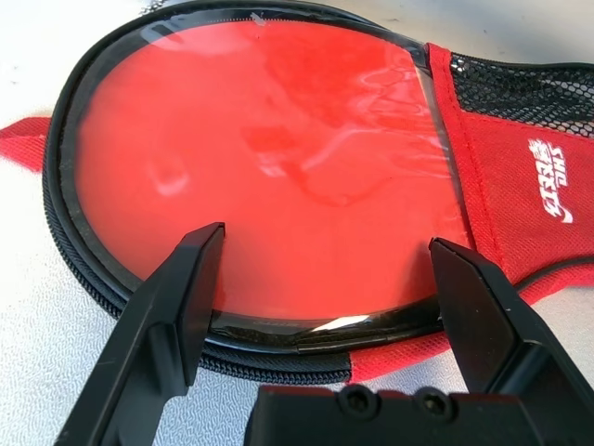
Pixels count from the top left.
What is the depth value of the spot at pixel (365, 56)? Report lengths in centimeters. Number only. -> 17.8
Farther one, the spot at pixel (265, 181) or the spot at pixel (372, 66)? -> spot at pixel (372, 66)
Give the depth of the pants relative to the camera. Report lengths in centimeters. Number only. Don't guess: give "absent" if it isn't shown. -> absent
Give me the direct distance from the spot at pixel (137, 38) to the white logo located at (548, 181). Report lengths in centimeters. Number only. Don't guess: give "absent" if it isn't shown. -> 19.2
